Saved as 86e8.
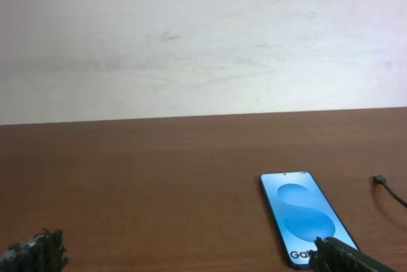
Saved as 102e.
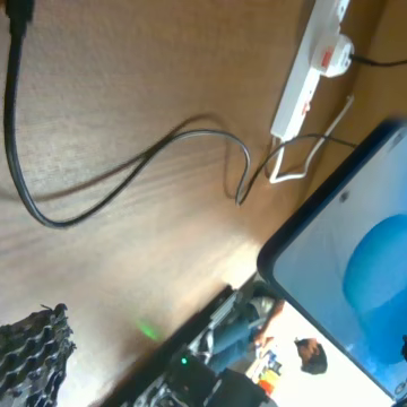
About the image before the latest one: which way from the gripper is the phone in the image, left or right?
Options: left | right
right
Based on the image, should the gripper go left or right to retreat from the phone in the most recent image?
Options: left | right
left
